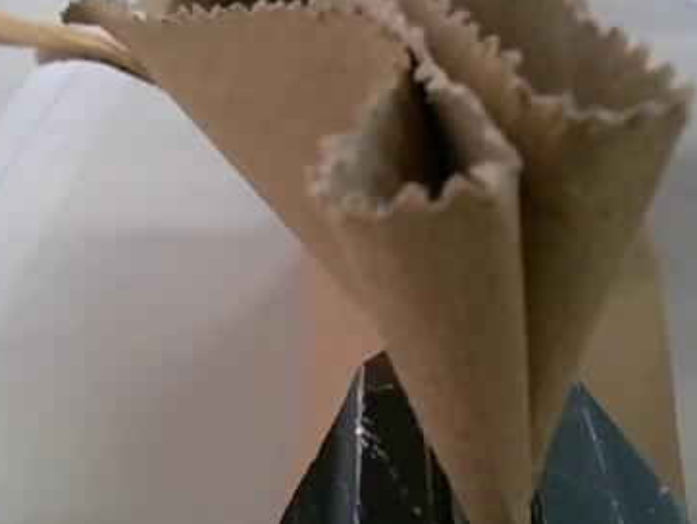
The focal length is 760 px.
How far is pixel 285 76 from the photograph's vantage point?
61mm

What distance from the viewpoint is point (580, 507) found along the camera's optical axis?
62 mm

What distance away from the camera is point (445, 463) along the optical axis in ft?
0.18

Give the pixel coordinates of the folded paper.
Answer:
(505, 226)

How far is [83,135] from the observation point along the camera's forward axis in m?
0.34

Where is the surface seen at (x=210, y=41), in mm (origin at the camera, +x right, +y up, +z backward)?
(-11, 17, -61)

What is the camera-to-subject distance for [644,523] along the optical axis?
0.200 ft

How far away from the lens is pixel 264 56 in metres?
0.06

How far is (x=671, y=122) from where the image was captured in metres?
0.05

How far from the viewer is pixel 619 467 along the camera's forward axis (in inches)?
2.63
